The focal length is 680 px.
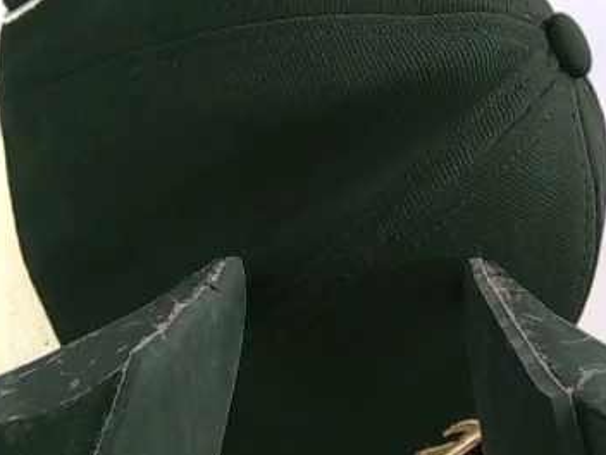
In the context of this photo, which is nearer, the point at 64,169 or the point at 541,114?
the point at 541,114

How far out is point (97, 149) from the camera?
0.179 meters

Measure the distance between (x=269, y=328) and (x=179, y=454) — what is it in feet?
0.214

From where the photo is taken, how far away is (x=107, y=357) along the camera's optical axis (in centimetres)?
9.4

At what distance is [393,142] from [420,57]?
2.1cm

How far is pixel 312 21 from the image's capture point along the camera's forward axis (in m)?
0.162

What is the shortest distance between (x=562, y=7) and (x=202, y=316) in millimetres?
780

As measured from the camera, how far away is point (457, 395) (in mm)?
185

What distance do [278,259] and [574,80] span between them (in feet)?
0.295

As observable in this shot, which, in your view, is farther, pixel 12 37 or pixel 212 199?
pixel 12 37

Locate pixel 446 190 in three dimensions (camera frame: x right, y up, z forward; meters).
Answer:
(0.034, 0.009, 0.158)

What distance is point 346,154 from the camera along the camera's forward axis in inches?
6.40

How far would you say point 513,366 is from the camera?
91 mm

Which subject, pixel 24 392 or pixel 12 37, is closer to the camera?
pixel 24 392

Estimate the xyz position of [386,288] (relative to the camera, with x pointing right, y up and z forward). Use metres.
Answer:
(0.020, -0.015, 0.164)

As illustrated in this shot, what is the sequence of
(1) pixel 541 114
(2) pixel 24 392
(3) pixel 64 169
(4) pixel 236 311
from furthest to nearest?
(3) pixel 64 169
(1) pixel 541 114
(4) pixel 236 311
(2) pixel 24 392

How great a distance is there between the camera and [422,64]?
0.518 feet

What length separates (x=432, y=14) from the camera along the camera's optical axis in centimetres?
16.3

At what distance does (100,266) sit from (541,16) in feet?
0.438

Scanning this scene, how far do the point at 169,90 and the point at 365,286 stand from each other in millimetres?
68

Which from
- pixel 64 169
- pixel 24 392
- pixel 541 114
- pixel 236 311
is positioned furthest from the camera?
pixel 64 169

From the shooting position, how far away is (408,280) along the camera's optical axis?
164mm

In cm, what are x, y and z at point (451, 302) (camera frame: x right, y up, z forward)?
(3.8, -1.9, 16.9)
